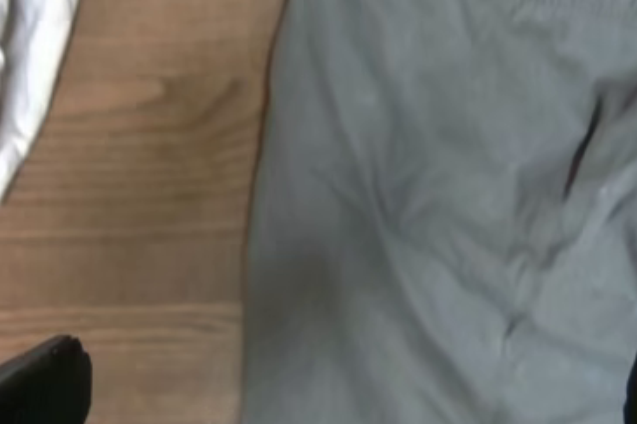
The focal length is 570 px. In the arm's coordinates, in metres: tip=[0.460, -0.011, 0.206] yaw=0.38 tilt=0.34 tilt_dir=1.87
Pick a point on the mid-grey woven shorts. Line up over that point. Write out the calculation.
Mid-grey woven shorts: at (590, 161)
Where the gripper would land: (348, 186)
Gap right in the picture ≈ 0.128 m
Gap up in the picture ≈ 0.016 m
Picture right, in the arm's axes = (cos(yaw), sin(yaw)) = (cos(0.38), sin(0.38)) = (0.929, 0.371)
Picture up, in the arm's axes = (-sin(yaw), cos(yaw)) = (-0.371, 0.929)
Move = gap right × picture right + gap up × picture up = 0.128 × (0.929, 0.371) + 0.016 × (-0.371, 0.929) = (0.113, 0.062) m
Target = tip + move = (0.460, -0.011) + (0.113, 0.062) = (0.573, 0.051) m
Distance to move = √(0.113² + 0.062²) = 0.129 m
Lined up before the move (within 0.02 m)? 0.129 ≥ 0.02, so no
